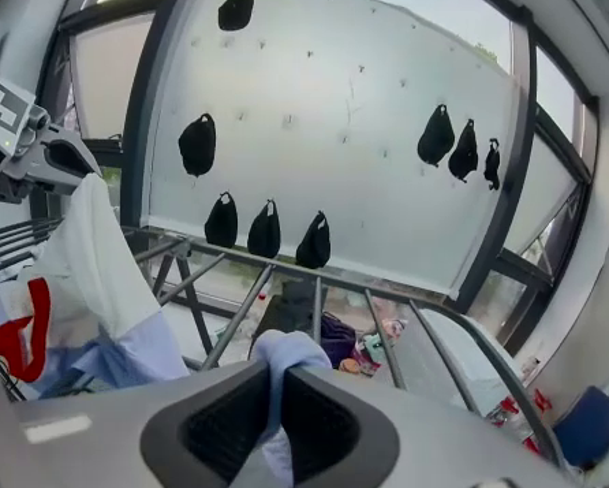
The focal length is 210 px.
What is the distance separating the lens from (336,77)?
2.312 feet

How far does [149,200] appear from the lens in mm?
812

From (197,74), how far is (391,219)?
40.64 inches

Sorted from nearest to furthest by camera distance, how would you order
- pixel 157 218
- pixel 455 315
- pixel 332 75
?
pixel 455 315 → pixel 332 75 → pixel 157 218

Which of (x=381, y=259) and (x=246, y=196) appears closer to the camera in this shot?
(x=246, y=196)

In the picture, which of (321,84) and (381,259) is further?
(381,259)

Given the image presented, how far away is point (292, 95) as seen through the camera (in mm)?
722

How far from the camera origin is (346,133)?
2.535 ft

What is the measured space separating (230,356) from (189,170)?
80.6 cm

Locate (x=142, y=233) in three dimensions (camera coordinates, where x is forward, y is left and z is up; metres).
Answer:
(0.434, 0.409, 0.035)

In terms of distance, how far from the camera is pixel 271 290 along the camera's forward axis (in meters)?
0.878

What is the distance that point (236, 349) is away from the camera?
29.87 inches

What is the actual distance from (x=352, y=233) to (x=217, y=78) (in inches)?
34.01

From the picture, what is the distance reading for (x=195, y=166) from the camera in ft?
2.561

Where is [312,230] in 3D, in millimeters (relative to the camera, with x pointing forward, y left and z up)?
(868, -32, 58)

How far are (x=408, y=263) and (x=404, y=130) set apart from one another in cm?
58.4

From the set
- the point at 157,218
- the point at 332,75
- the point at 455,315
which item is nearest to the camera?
the point at 455,315

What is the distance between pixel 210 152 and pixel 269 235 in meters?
0.427

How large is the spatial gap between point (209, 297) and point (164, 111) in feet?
2.993

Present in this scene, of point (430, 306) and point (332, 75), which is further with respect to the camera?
point (332, 75)

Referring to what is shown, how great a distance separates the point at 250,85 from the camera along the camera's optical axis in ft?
2.301

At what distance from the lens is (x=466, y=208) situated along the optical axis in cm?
87.0

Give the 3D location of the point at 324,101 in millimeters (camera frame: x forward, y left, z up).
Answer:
(734, -88, 554)
